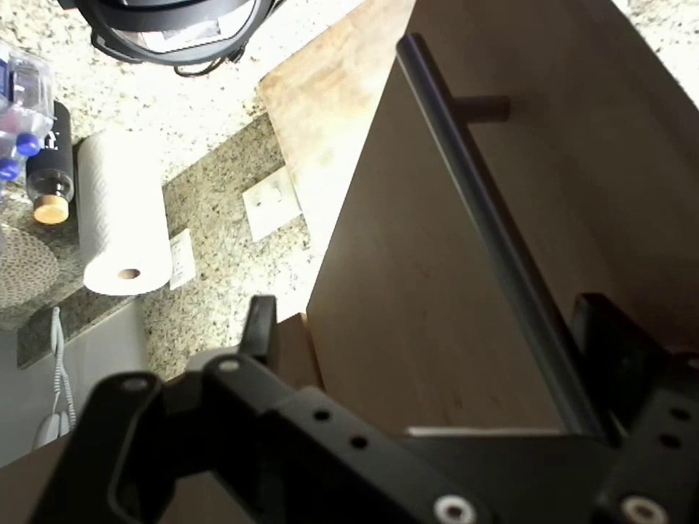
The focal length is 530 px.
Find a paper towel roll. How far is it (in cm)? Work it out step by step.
Position in the image: (120, 197)
Endpoints: (112, 131), (130, 294)
Size in pixels = sqrt((130 - 112)**2 + (294 - 131)**2) = 164 px
True size ~ 32.4 cm
Depth = focal length * true size / size in pixels = 530 * 32.4 / 164 = 104.7 cm
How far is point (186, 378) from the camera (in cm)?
11.8
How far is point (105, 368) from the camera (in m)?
1.188
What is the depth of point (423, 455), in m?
0.090
